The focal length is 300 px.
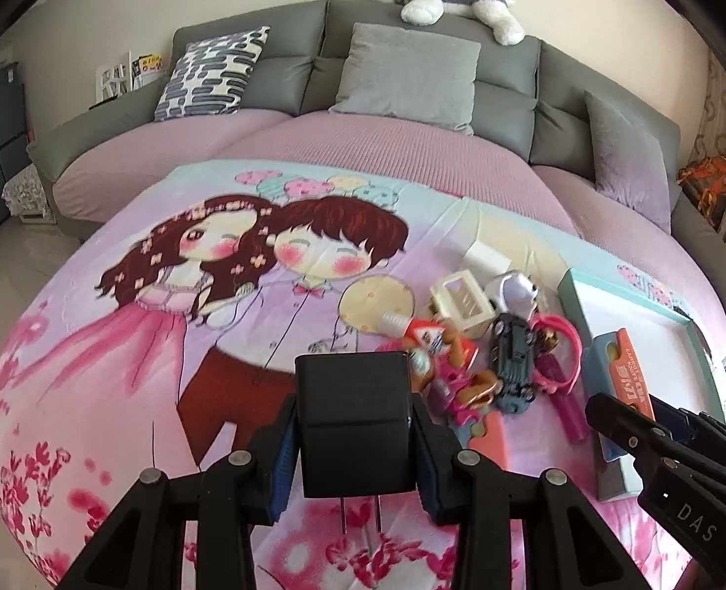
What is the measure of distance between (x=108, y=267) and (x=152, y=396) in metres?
0.179

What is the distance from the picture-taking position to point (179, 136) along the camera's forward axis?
0.646 meters

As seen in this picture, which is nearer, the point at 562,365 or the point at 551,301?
the point at 562,365

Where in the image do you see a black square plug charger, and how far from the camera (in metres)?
(355, 424), 0.092 metres

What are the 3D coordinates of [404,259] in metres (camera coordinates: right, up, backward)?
(0.040, 0.034, -0.286)

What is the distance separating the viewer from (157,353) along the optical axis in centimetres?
18.2

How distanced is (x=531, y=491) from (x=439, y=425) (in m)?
0.039

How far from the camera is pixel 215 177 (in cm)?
38.2

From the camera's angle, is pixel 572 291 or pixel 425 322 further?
pixel 572 291

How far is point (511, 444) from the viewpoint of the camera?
0.168m

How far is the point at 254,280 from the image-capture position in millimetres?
250

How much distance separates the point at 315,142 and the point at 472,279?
1.512 ft

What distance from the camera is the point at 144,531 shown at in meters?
0.038

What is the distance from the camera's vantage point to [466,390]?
0.163m

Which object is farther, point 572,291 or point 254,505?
point 572,291

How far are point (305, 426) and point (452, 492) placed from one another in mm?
51

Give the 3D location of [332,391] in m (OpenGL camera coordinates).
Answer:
(-0.010, -0.032, -0.097)

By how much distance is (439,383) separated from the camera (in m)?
0.163
